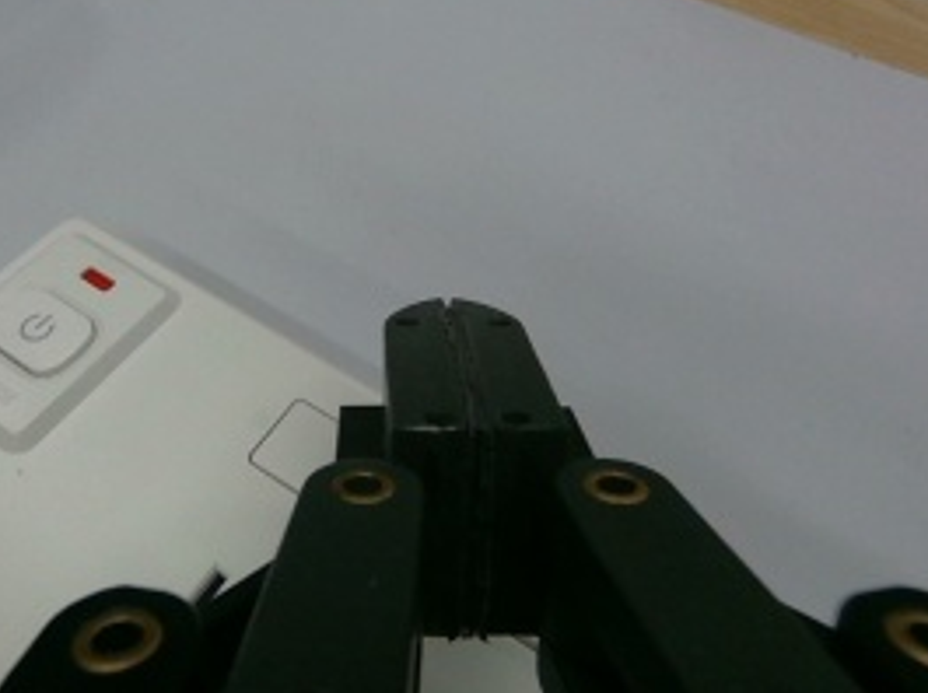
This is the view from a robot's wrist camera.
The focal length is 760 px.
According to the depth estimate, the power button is 129 mm from the camera.
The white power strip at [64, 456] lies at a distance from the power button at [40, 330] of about 24 mm.
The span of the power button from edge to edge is 12 mm.
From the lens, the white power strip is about 117 mm away.
